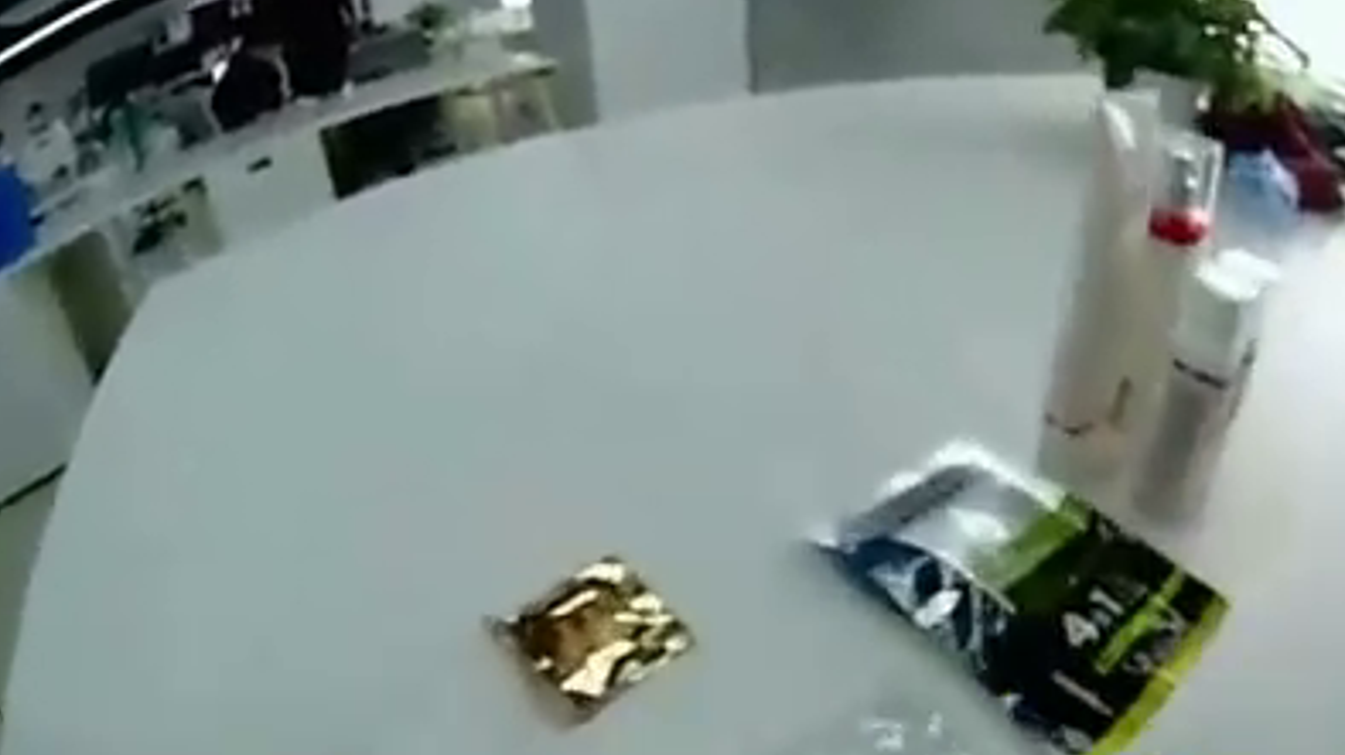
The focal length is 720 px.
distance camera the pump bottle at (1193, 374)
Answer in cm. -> About 25.1 cm.
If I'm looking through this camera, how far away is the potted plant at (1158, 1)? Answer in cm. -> About 68.9 cm.
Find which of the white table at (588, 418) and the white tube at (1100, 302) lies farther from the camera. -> The white table.
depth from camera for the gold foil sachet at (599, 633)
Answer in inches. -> About 11.0 in.
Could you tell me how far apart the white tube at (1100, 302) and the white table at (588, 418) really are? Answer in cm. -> About 26.7 cm.
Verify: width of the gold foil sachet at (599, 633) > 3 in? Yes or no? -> No.
